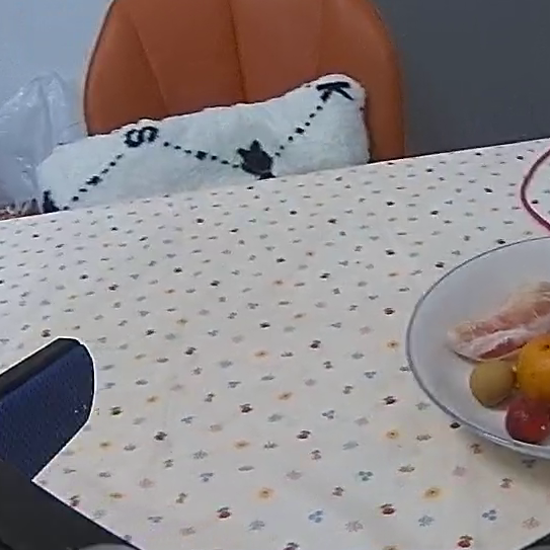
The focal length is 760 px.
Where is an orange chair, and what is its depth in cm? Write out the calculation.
Pixel: (245, 38)
Edges: (98, 32), (398, 60)
Apparent size = sqrt((398 - 98)^2 + (60 - 32)^2) = 301 px
Real size ≈ 45.3 cm
Distance from the camera = focal length * real size / apparent size = 760 * 45.3 / 301 = 114.4 cm
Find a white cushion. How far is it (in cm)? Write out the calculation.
Pixel: (210, 145)
Edges: (36, 171), (365, 116)
Apparent size = sqrt((365 - 36)^2 + (171 - 116)^2) = 334 px
Real size ≈ 47.6 cm
Distance from the camera = focal length * real size / apparent size = 760 * 47.6 / 334 = 108.3 cm
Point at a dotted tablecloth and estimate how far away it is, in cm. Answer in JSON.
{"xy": [250, 289], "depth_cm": 57.5}
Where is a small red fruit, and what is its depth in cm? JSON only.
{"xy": [531, 420], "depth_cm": 37.2}
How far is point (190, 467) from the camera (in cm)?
40.5
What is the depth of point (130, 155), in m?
1.017
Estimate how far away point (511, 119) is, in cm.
219.5
